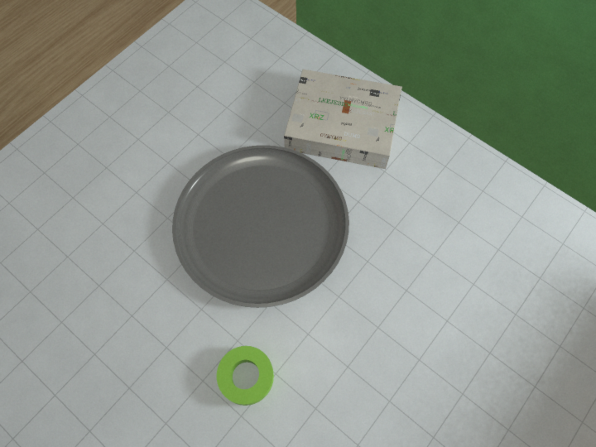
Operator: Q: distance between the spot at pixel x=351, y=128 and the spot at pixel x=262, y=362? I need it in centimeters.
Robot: 32.2
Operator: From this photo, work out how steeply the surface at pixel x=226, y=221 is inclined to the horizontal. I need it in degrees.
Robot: 0
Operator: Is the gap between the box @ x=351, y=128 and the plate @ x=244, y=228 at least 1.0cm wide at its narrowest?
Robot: no
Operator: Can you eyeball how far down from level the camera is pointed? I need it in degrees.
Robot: 66
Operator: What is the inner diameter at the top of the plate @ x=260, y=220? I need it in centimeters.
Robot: 21.6
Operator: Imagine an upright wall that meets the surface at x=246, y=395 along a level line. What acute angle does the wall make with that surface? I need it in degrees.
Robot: 90
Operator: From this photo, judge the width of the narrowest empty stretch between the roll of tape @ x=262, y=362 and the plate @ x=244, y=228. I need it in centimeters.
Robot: 4.6
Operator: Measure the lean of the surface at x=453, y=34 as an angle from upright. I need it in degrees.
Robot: 0
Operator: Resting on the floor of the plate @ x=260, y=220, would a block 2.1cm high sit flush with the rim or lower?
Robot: no
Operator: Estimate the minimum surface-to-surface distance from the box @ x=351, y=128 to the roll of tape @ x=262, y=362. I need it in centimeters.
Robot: 27.4
